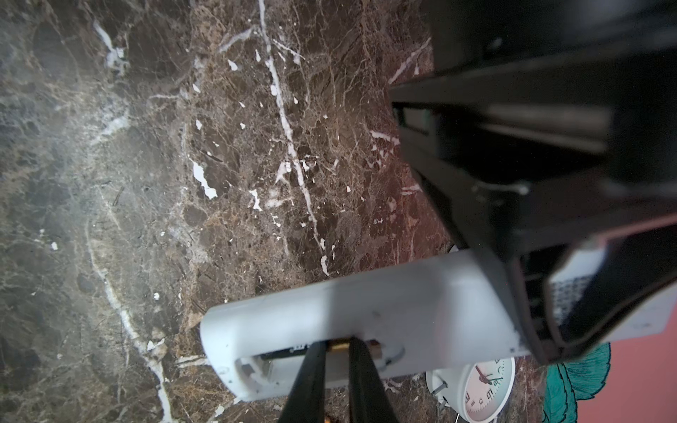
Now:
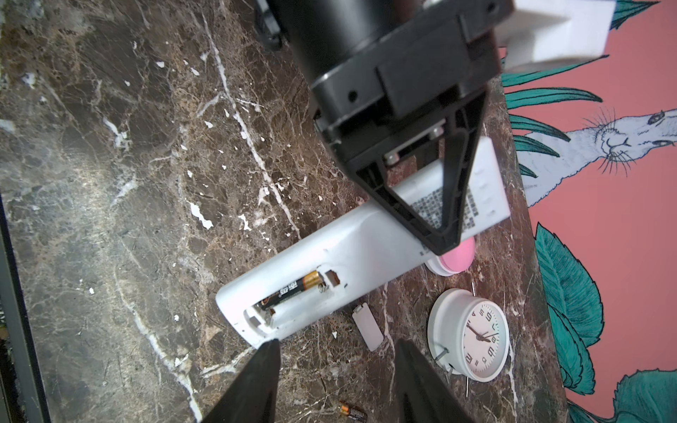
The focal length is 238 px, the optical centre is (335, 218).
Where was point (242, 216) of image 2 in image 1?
[254, 191]
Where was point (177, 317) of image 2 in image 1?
[157, 296]
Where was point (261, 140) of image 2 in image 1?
[294, 101]
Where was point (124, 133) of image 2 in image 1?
[120, 50]
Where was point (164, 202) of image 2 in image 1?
[160, 153]
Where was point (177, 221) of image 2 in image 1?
[174, 181]
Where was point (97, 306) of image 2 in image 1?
[60, 265]
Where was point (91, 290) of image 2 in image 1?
[54, 245]
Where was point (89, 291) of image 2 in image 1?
[51, 246]
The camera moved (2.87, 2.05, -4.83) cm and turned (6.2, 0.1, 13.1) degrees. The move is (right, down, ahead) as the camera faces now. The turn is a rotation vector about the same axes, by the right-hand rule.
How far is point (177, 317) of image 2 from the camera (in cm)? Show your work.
In image 1: (157, 296)
Lens distortion: small
Without the rotation = (157, 296) rotated by (-6.2, -0.1, -13.1) degrees = (174, 367)
Disparity in y = 367 - 317 = 50 px
Pixels from centre = 367 - 218 = 149 px
Depth = (focal length · move down - pixels from centre · move ahead) / disparity = (238 · 2.05 - 149 · (-4.83)) / 50 = (487.9 - (-719.67)) / 50 = 1207.57 / 50 = 24.2 cm
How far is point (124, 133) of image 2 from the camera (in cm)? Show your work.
In image 1: (120, 50)
Lens distortion: small, but non-square pixels can throw off triangulation
Depth ≈ 22.8 cm
